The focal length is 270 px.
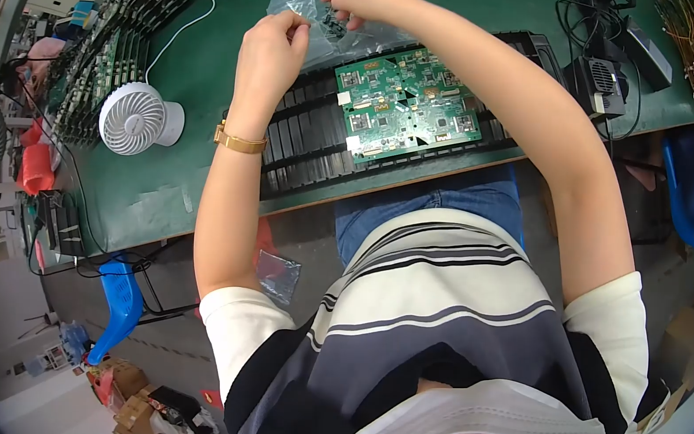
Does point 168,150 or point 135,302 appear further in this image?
point 135,302

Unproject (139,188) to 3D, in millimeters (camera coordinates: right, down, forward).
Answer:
(-418, -50, 429)

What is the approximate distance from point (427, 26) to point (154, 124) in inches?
15.59

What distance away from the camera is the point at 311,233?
1.171 meters

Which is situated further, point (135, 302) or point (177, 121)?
point (135, 302)

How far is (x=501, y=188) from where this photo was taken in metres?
0.415

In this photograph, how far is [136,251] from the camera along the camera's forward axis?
944mm

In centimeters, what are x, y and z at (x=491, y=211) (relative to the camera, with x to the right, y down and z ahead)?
(23.9, -0.7, 40.3)

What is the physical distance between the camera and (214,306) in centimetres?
24.9

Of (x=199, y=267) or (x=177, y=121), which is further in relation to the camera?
(x=177, y=121)

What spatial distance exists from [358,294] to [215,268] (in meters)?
0.156

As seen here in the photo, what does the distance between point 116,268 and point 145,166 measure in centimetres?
98.0

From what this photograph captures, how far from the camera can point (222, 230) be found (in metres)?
0.253

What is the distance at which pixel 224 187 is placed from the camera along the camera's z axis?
23.9 cm

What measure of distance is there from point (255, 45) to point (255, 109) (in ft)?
0.201

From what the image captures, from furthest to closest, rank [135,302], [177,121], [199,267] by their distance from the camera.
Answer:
[135,302], [177,121], [199,267]

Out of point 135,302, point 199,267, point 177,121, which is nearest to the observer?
point 199,267

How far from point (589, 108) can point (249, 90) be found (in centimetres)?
38.0

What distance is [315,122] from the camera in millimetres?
331

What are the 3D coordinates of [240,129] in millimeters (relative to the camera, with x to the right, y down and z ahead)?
(-94, -76, 218)

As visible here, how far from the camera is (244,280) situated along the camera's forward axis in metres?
0.289

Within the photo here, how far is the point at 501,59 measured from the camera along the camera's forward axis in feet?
0.523

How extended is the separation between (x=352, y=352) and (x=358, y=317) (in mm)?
41
